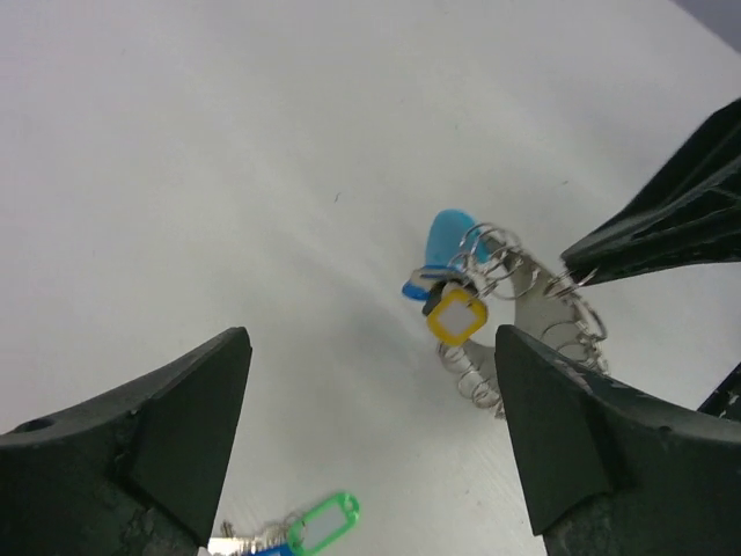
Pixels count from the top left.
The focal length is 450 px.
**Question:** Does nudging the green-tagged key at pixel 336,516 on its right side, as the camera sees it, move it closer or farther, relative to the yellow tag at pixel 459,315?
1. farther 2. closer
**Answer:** 1

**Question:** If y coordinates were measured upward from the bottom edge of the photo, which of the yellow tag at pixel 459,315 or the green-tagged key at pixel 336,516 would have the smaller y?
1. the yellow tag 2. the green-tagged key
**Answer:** 2

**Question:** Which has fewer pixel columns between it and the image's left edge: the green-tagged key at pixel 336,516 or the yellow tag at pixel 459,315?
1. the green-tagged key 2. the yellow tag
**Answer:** 1

